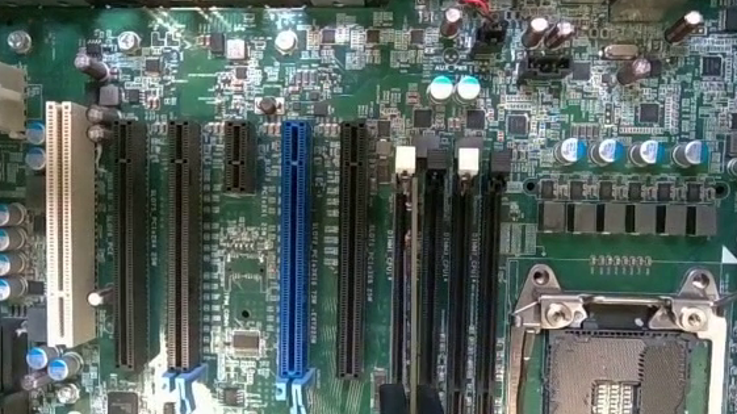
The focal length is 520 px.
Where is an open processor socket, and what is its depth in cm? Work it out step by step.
Pixel: (620, 383)
Edge pixels: (507, 377), (722, 384)
Span in pixels = sqrt((722 - 507)^2 + (384 - 377)^2) = 215 px
True span: about 7.7 cm
Distance from the camera = focal length * true span / span in pixels = 520 * 7.7 / 215 = 18.6 cm
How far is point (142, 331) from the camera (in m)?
0.19
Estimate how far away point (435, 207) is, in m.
0.18
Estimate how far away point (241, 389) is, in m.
0.19
